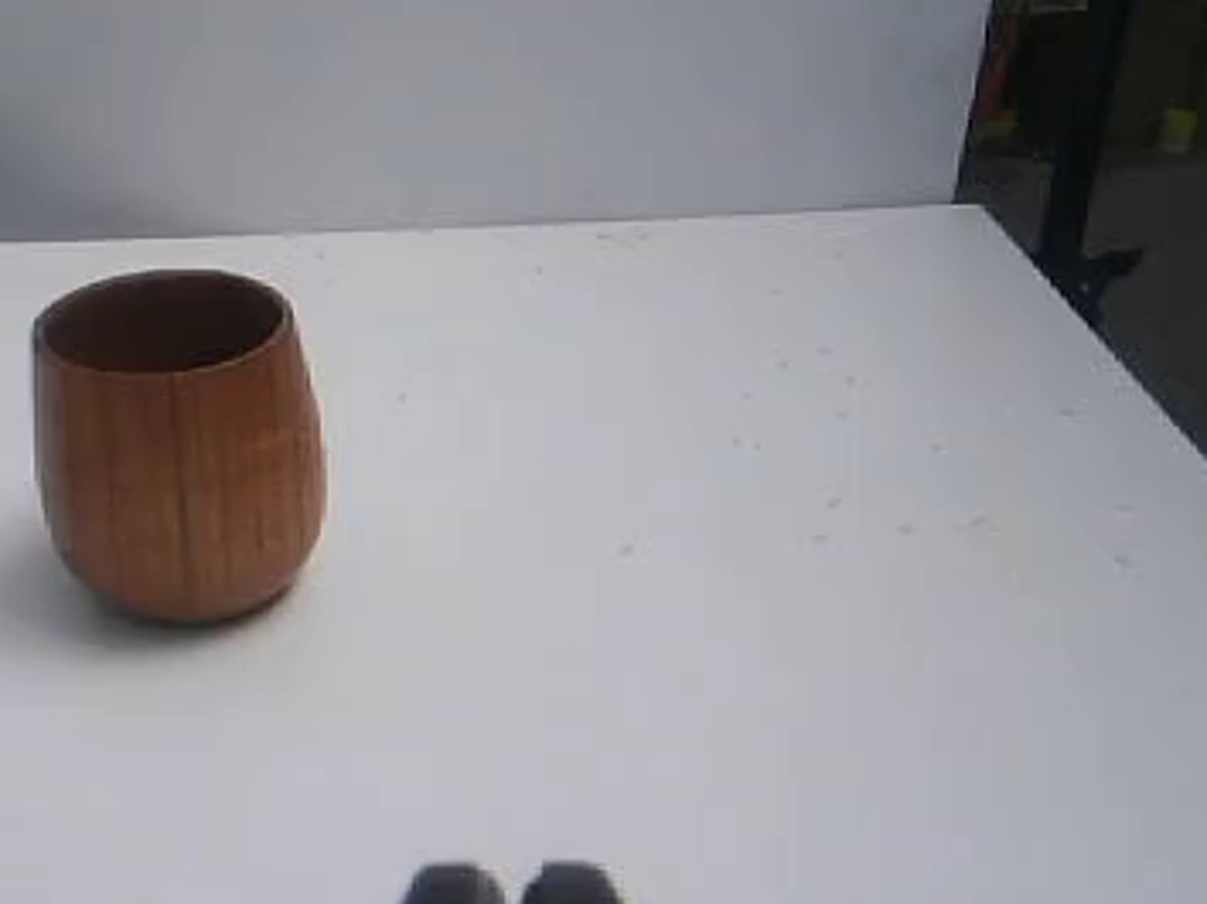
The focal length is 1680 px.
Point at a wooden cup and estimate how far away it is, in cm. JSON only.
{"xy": [172, 390], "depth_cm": 40.7}
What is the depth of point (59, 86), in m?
0.679
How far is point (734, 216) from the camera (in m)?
0.704
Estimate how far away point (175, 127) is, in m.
0.687
